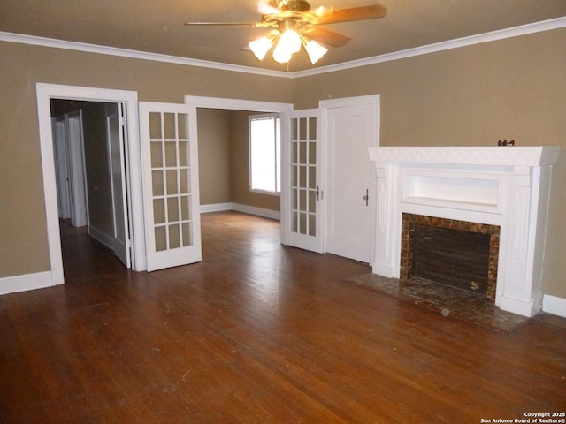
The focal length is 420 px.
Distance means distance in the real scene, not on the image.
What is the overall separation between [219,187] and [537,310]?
25.0ft

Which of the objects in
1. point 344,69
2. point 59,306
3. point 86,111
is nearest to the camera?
point 59,306

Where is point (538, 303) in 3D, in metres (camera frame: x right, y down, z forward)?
(2.36, 0.85, 3.88)

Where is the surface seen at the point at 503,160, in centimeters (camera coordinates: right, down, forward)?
(195, -46, 372)

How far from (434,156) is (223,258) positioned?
3134mm

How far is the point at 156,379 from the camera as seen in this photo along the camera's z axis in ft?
9.12

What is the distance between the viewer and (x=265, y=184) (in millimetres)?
9453

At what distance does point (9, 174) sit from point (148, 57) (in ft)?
6.55

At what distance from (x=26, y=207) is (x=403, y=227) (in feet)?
13.3

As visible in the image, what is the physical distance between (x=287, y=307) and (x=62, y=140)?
23.0 feet

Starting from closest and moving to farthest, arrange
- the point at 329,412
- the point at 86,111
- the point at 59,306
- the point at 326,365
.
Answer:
the point at 329,412 → the point at 326,365 → the point at 59,306 → the point at 86,111

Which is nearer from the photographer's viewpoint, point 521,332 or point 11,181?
point 521,332

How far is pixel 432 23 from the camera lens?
3.73m

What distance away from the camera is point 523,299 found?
374cm

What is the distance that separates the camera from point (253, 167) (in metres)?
9.66

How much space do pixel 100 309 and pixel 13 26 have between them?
273cm

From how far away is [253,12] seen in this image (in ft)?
11.1

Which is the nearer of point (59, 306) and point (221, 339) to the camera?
point (221, 339)

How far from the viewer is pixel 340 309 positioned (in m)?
3.98

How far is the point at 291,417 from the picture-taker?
238cm

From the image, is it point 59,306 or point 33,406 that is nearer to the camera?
point 33,406

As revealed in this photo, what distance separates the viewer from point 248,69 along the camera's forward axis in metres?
5.83

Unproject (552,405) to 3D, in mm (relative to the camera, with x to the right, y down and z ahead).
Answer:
(1594, 1149, 2486)
